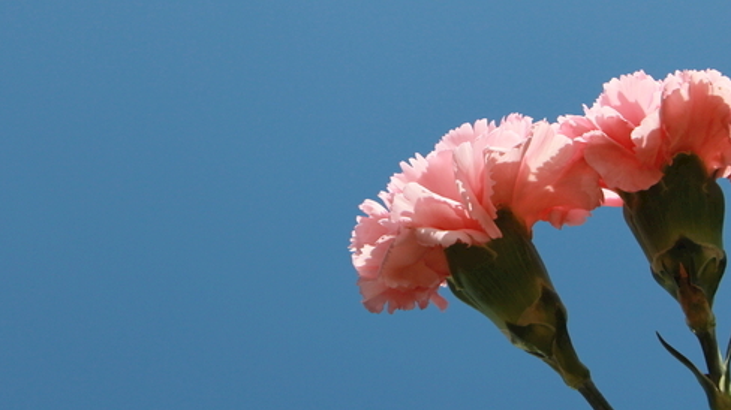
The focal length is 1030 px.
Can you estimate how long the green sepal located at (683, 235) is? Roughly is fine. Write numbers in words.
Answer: forty-two millimetres
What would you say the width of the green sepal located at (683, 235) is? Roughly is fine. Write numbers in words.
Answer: twenty-two millimetres
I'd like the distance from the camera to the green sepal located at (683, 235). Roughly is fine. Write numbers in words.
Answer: two hundred fifty-three millimetres
